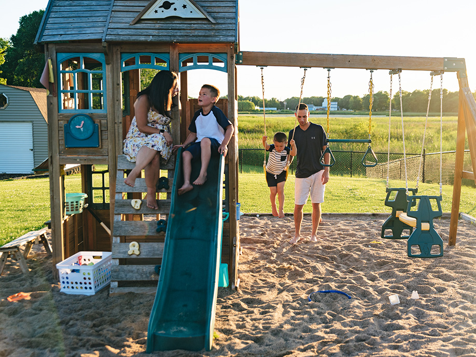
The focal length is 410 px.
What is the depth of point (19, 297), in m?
5.14
